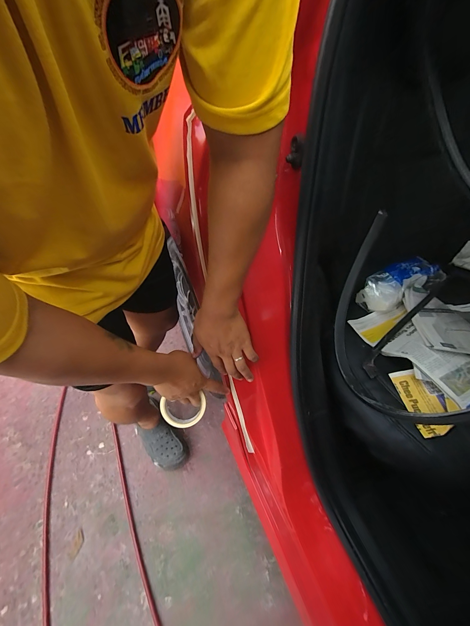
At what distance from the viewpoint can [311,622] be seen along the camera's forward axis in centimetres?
54.1

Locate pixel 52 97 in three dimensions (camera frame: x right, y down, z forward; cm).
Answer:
(-12.8, -15.1, 17.6)

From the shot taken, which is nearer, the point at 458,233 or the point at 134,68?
the point at 134,68

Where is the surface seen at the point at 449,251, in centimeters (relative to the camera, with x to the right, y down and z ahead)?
(70.0, -20.2, 82.2)

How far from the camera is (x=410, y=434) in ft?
1.470

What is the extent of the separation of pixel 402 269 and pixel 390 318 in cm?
12.7

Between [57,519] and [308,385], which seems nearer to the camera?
[308,385]

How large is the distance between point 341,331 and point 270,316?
0.636ft

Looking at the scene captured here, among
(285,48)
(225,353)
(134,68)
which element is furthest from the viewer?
(225,353)

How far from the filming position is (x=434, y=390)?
0.479 meters

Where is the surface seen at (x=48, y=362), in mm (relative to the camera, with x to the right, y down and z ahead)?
(-199, 53, 269)

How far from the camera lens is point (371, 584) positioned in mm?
502

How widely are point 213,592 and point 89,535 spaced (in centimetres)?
41.2

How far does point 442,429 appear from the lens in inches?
16.79

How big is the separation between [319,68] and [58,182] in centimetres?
34.9

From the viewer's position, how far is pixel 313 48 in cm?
32.8

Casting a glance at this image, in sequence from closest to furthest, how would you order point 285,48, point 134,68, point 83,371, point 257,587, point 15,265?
point 134,68, point 285,48, point 15,265, point 83,371, point 257,587

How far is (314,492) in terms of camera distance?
1.909 ft

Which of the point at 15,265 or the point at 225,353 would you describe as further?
the point at 225,353

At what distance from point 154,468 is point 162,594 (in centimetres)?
31.9

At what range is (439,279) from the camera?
0.684 metres

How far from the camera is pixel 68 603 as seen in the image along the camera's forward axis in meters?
0.703

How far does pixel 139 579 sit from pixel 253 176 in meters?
1.066
